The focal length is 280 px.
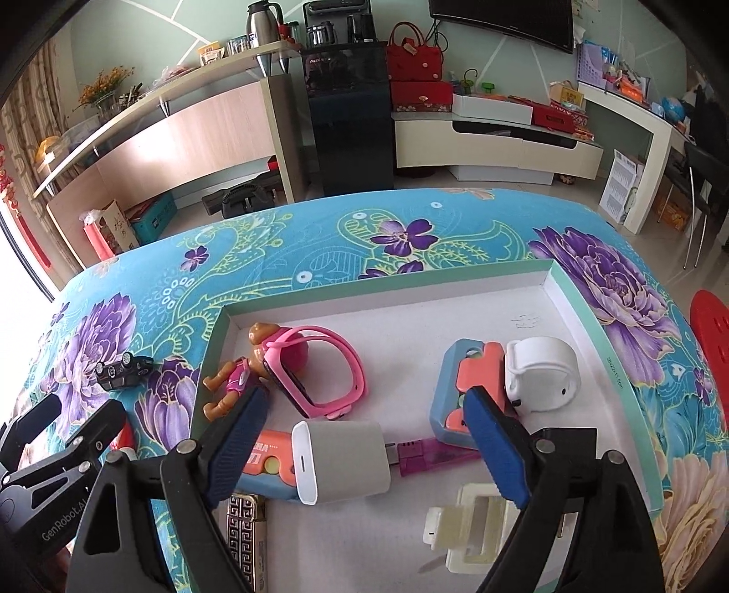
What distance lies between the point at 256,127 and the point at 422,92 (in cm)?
78.4

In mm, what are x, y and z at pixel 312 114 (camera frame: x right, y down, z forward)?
(-199, -787, 886)

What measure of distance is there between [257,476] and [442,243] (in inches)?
9.91

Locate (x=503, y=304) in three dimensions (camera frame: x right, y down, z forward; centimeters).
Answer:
(11.7, -0.8, 21.3)

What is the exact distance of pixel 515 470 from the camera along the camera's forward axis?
63mm

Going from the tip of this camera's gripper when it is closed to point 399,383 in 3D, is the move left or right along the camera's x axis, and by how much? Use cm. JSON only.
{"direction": "right", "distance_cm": 2.3}

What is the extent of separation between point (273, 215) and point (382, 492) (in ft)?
1.05

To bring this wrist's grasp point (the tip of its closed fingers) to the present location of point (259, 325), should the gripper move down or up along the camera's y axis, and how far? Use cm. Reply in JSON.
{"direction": "up", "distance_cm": 2.9}

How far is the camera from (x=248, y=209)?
1.05 meters

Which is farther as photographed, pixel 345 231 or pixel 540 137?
pixel 540 137

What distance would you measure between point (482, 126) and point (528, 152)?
297mm

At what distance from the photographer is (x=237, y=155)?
3.627 ft

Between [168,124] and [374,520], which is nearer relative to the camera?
[374,520]

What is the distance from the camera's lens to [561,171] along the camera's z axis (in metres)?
1.13

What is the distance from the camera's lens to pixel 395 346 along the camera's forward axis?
0.656ft

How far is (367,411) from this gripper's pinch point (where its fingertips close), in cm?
4.9

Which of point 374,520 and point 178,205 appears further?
point 178,205

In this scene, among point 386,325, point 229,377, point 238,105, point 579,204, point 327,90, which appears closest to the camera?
point 229,377

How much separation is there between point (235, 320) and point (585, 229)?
0.42 m

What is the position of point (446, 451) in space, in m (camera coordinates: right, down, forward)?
(0.047, 0.077, 0.139)

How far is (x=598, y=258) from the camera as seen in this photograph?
0.23 meters

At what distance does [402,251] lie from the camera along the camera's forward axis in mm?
263

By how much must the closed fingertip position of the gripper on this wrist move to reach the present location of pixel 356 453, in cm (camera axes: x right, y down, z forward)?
(-0.5, 3.1, -0.5)

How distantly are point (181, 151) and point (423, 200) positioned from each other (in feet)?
4.51

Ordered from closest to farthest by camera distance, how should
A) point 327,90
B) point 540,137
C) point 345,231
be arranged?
point 345,231 < point 327,90 < point 540,137

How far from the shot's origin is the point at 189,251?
0.30 metres

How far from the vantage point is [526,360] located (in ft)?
0.43
